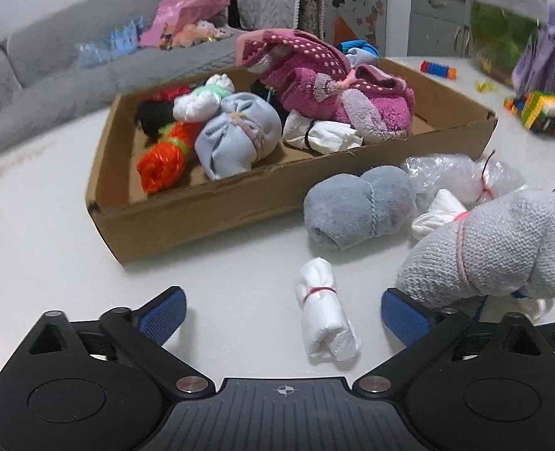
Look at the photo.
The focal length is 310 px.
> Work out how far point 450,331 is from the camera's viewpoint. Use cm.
7.6 cm, roughly.
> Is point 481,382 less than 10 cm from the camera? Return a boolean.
true
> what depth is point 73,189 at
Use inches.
Close to 10.1 in.
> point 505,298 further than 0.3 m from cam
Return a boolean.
false
